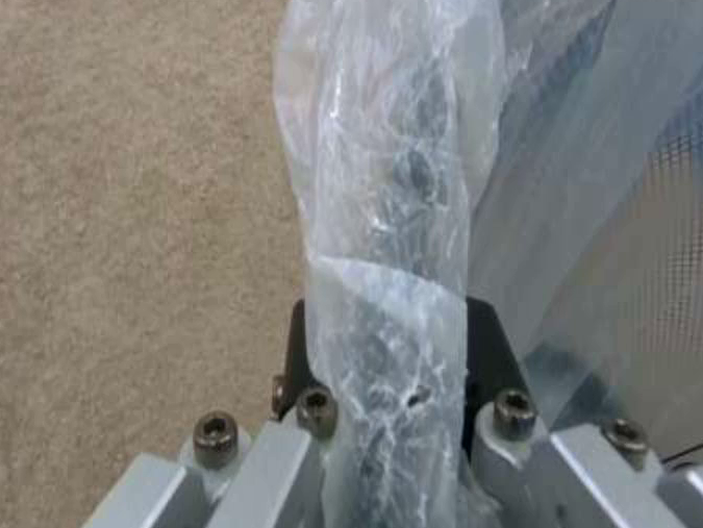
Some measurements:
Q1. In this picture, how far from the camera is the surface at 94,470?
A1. About 11.0 inches.

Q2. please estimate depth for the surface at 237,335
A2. Looks like 12.1 inches.

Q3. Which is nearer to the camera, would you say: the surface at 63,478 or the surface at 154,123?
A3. the surface at 63,478

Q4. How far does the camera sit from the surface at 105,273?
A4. Around 12.3 inches.

